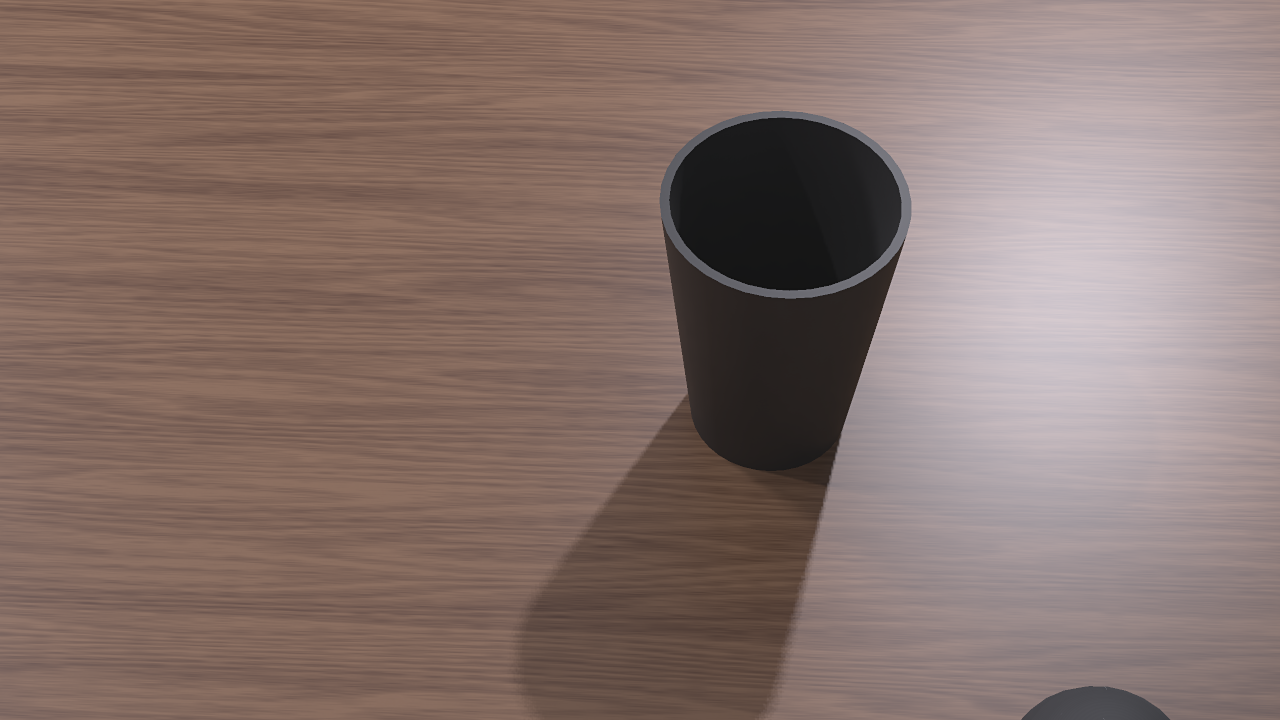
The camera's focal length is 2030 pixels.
<question>What distance is the point at (792, 307) from the camera at? Give it in inches. A rough figure will do. Answer in JSON.</question>
<answer>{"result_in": 24}</answer>
<question>Between the cup @ (787, 236) and the point at (792, 307), what's the distance? Give it in inches. A rough figure will do. Answer in JSON.</question>
<answer>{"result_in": 3}</answer>
<question>the camera and the cup @ (787, 236) less than 37 inches apart? Answer in JSON.</question>
<answer>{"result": true}</answer>
<question>depth from camera for the point at (885, 329)
Give it in inches. A rough figure will do. Answer in JSON.</question>
<answer>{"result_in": 29}</answer>
<question>Straight-line distance, the point at (885, 329) to the point at (823, 284)? Give it in inches. A rough figure will do. Answer in JSON.</question>
<answer>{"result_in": 2}</answer>
